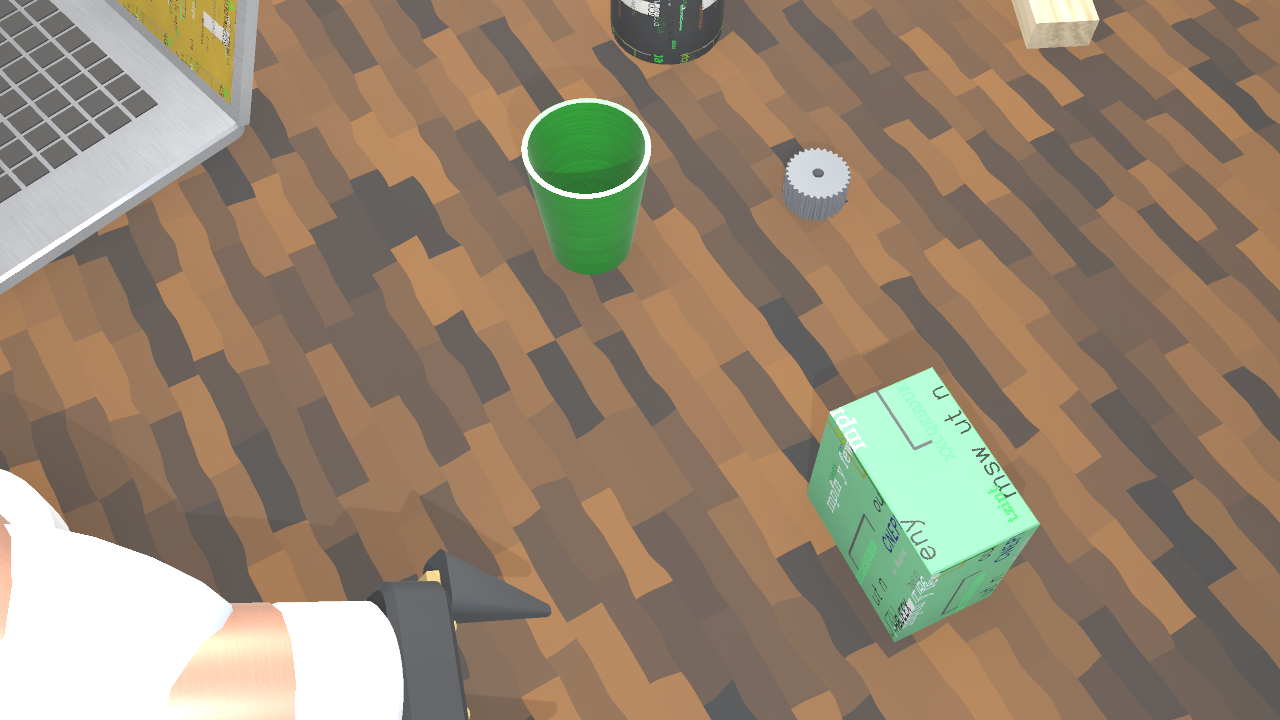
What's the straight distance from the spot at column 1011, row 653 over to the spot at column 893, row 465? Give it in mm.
About 128 millimeters, straight-line.
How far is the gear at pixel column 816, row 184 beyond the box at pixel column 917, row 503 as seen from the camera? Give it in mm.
180 millimeters.
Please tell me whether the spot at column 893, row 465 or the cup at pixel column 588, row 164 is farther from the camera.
The cup at pixel column 588, row 164 is more distant.
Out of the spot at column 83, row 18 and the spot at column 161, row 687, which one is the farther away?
The spot at column 83, row 18, by depth.
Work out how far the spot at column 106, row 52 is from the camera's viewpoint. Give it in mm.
About 800 millimeters.
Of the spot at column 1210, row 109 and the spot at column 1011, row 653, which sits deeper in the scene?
I think the spot at column 1210, row 109.
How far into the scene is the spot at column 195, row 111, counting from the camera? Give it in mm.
Somewhere near 776 millimeters.
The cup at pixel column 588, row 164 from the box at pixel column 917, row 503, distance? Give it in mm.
I get 285 millimeters.
